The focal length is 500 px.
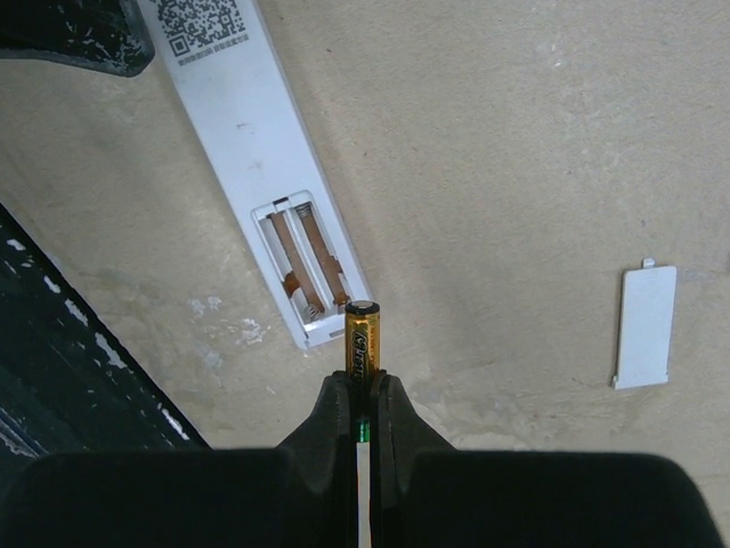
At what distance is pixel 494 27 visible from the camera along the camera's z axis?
0.602 ft

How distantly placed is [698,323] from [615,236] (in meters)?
0.065

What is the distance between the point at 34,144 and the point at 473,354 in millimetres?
201

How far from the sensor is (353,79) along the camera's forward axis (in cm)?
18.7

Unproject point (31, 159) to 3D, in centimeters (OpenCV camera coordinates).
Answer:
(-12.9, -4.4, 19.2)

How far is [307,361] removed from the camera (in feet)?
0.743

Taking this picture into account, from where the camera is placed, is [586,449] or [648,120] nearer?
[648,120]

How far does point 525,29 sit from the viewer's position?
0.604ft

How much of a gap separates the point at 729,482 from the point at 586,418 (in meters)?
0.100

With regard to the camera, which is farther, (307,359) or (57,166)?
(307,359)

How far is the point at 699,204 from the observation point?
210mm

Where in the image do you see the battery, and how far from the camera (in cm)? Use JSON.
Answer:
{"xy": [362, 339], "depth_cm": 14.2}

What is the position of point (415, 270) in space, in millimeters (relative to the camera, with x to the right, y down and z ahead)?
(22, -2, 214)

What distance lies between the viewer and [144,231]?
0.203 meters

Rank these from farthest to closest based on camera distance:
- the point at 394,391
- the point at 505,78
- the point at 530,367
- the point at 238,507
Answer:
1. the point at 530,367
2. the point at 505,78
3. the point at 394,391
4. the point at 238,507

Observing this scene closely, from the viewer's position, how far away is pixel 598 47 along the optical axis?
0.614 ft

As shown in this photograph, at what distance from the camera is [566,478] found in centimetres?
3.2

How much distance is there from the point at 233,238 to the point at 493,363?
0.429ft
